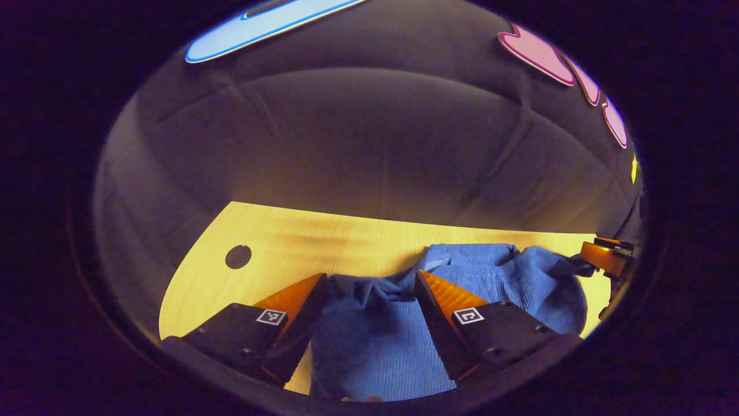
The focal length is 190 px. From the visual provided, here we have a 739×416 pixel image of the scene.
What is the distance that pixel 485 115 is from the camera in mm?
161

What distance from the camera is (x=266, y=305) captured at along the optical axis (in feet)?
0.29

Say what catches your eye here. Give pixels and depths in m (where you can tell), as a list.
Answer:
- wooden table [323, 242]: 0.325 m
- blue garment [376, 340]

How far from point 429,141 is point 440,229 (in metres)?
0.21

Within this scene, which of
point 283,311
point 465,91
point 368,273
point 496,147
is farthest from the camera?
point 368,273

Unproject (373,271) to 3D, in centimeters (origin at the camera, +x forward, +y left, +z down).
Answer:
(28.5, -0.9, 10.6)

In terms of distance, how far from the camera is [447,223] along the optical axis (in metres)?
0.35

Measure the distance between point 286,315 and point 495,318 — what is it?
0.11 metres

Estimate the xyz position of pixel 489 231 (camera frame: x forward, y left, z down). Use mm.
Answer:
(349, -272, 45)

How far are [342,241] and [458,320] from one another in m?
0.28

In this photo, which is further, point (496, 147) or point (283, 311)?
point (496, 147)

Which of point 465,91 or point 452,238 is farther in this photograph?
point 452,238

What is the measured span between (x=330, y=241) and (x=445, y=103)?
30.5cm

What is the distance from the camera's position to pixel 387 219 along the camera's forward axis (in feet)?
1.21

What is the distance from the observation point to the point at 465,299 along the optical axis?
3.70 inches

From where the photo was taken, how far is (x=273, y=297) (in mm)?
100

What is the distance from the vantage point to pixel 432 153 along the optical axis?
226 mm

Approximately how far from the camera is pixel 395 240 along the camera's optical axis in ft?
1.10
